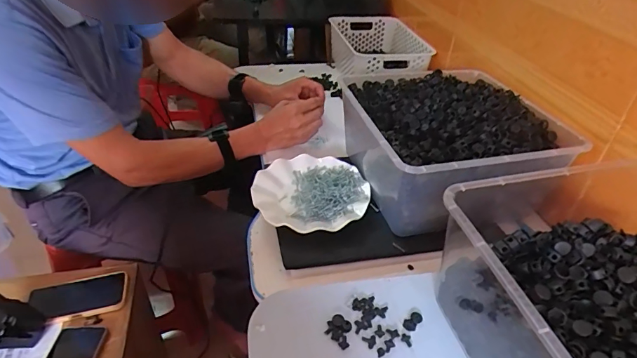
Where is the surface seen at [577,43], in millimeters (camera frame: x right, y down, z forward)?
(371, -193, 587)

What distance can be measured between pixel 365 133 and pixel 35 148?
1.856ft

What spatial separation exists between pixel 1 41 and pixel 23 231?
0.88m

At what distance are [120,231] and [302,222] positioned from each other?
406 mm

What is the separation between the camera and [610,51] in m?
0.53

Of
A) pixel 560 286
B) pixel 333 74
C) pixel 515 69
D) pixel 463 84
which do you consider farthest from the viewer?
pixel 333 74

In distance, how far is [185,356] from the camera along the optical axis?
107.3 cm

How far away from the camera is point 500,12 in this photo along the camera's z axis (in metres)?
0.78

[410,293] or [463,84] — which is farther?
[463,84]

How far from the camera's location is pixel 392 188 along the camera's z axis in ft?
2.08

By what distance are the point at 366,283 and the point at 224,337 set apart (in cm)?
77.8

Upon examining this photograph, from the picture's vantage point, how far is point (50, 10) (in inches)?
22.04

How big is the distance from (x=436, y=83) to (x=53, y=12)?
605 mm

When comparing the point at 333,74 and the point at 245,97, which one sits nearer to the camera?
the point at 245,97

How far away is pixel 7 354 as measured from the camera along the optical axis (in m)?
0.64

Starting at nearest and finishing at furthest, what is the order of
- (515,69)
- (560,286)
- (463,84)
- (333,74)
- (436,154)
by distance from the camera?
(560,286), (436,154), (463,84), (515,69), (333,74)

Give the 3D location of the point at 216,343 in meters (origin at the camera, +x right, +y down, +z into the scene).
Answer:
(-0.274, 0.442, 1.102)

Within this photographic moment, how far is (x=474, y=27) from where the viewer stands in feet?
2.81

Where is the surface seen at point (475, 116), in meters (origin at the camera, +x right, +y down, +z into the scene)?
(0.243, -0.096, 0.633)

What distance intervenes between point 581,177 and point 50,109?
76.9 cm

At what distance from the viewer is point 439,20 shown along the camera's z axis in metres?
1.22

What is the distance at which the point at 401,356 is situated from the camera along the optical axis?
40.5 centimetres

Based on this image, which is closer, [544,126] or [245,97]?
[544,126]
